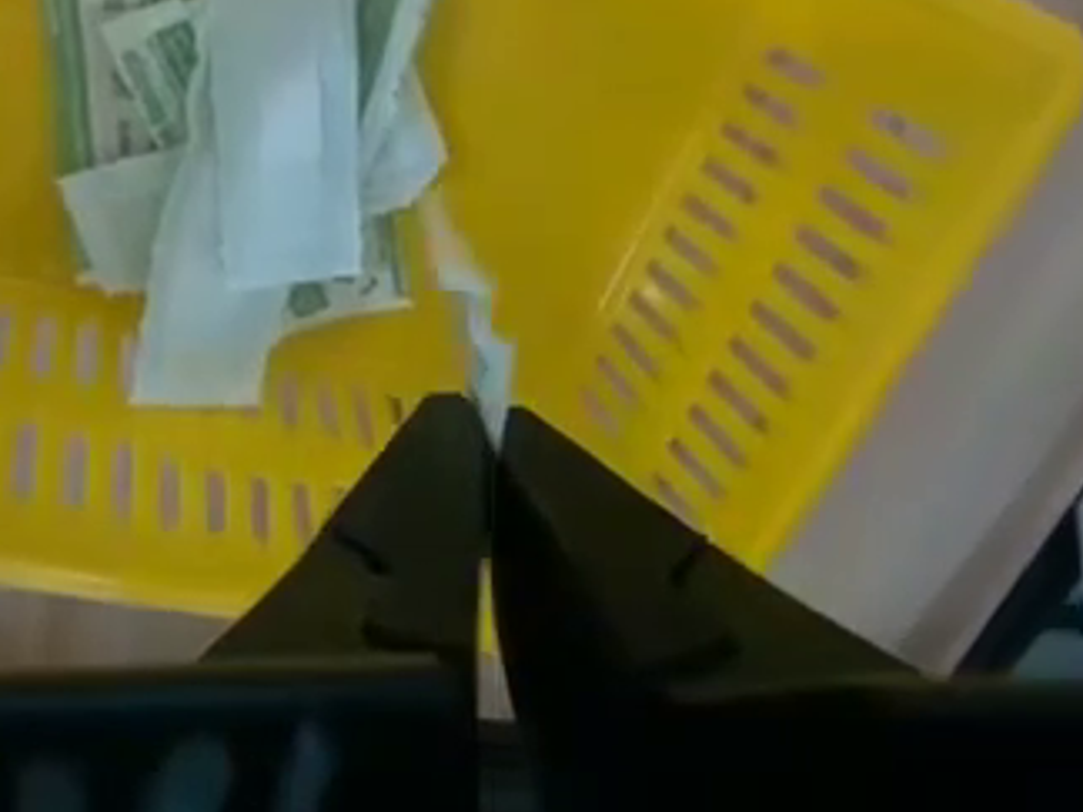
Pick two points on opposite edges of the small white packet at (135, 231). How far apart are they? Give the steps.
Physical size ≈ 2.0 cm
Opposite edges: (116, 161), (148, 277)
Apparent size = √((148 − 116)² + (277 − 161)²) = 120 px
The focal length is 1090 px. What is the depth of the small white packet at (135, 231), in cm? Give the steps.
Depth = focal length × physical size ÷ apparent size = 1090 × 2.0 ÷ 120 = 18.2 cm
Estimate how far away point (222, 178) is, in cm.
16.9
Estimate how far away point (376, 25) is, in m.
0.168
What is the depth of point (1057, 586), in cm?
27.6
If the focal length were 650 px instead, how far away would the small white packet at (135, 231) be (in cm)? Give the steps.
Depth = focal length × physical size ÷ apparent size = 650 × 2.0 ÷ 120 = 10.8 cm
